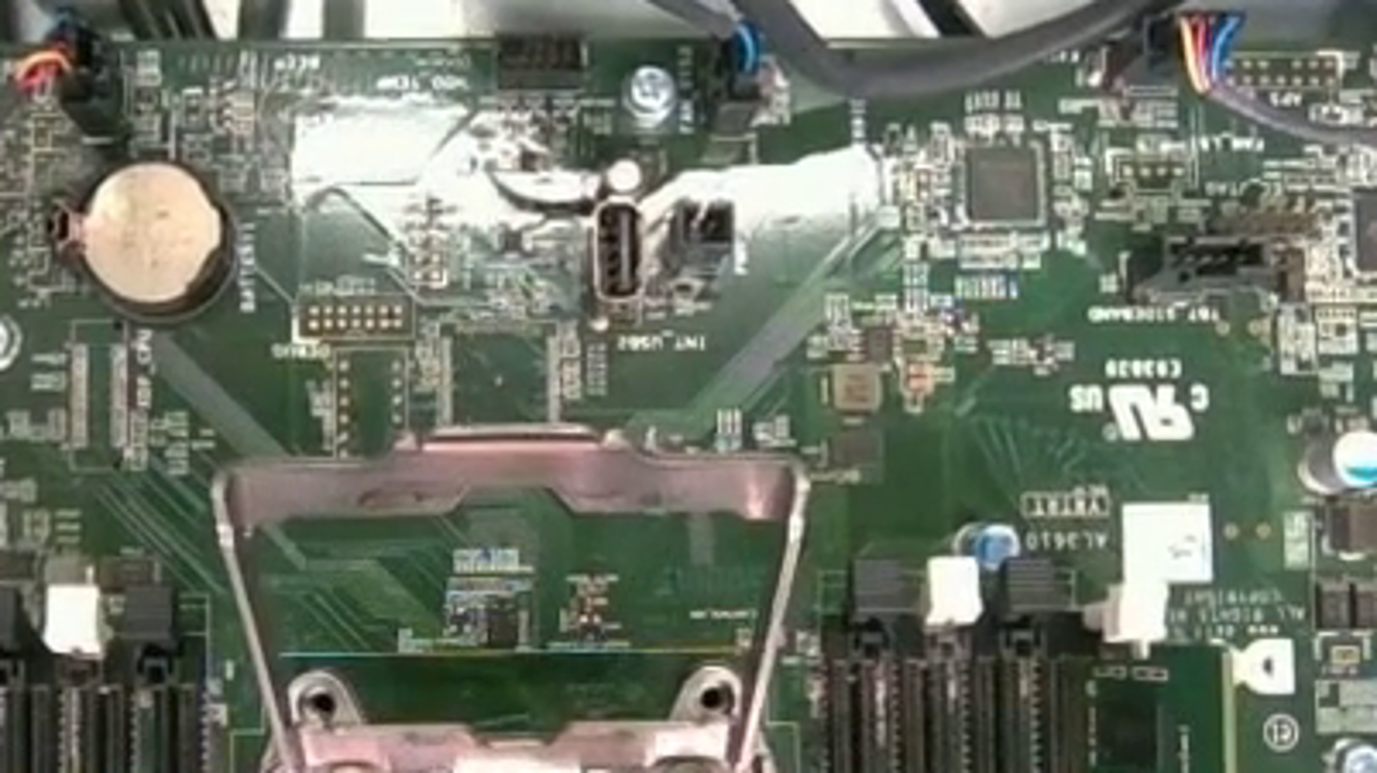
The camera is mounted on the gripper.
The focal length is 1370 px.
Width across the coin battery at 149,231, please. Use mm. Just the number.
23
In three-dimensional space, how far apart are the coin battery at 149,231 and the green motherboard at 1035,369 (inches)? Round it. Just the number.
5
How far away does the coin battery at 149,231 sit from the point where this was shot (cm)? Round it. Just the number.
19
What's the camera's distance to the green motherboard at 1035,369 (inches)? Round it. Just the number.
8
